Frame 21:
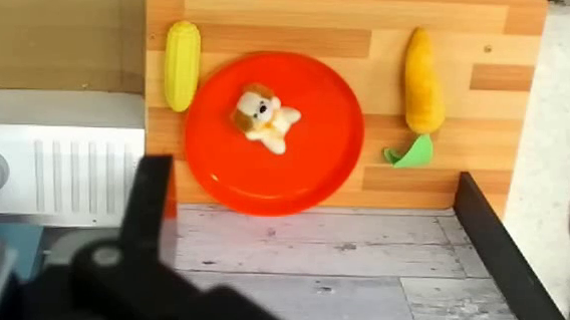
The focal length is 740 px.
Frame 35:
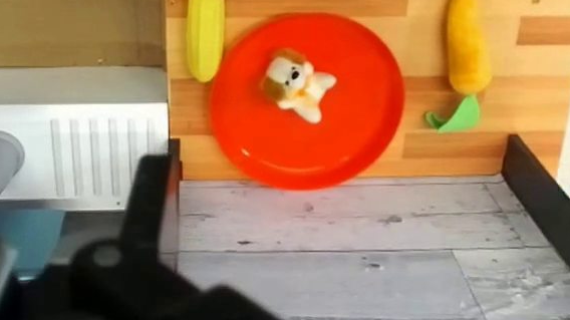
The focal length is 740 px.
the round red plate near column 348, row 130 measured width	18 cm
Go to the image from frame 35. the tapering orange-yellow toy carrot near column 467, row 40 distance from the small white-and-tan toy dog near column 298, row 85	15 cm
